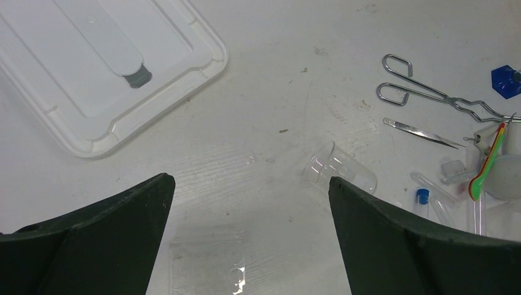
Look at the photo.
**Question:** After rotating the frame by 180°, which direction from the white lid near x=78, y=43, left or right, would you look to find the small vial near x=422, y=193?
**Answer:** left

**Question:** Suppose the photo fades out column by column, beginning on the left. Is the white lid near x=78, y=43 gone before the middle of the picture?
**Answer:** yes

